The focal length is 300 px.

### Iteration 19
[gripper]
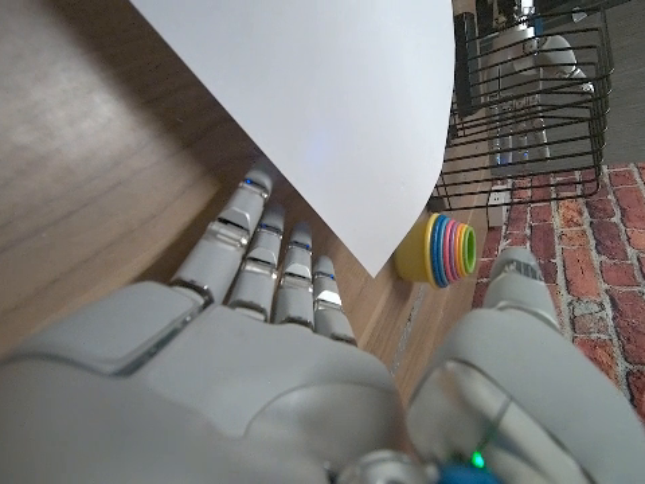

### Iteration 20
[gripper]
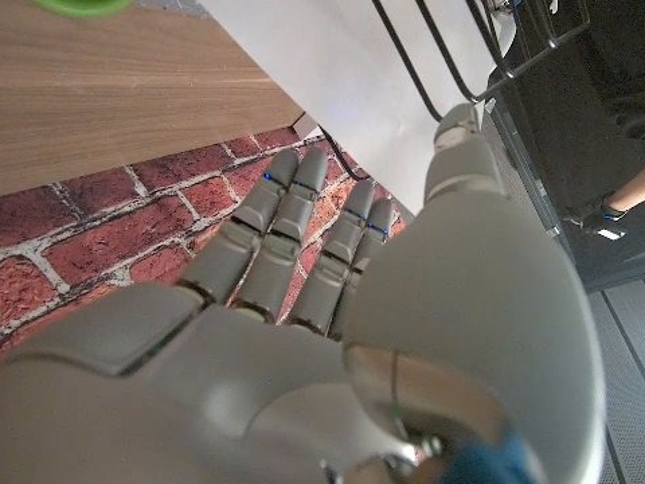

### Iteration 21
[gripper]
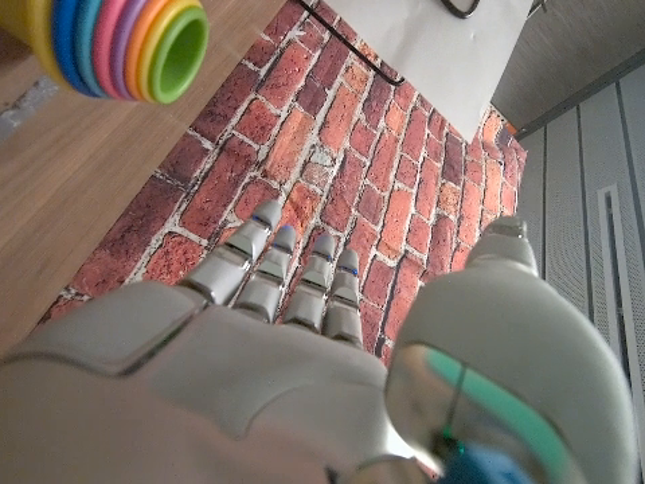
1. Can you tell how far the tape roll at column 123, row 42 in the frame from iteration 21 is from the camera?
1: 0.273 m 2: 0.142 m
2
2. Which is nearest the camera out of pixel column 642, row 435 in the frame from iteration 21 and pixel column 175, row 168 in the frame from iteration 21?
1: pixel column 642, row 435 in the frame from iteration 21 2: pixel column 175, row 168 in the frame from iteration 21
2
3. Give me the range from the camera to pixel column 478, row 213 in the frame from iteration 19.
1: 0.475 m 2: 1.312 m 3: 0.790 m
3
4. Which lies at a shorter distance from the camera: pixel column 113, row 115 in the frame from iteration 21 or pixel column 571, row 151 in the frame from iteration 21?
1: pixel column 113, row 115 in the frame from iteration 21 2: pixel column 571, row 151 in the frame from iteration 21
1
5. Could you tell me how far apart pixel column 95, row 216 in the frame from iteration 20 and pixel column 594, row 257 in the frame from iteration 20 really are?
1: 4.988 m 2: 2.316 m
2
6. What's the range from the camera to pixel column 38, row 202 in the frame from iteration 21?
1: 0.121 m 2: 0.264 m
2
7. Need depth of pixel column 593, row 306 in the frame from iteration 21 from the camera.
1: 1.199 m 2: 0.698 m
1
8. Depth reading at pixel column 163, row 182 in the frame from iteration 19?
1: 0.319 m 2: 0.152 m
2
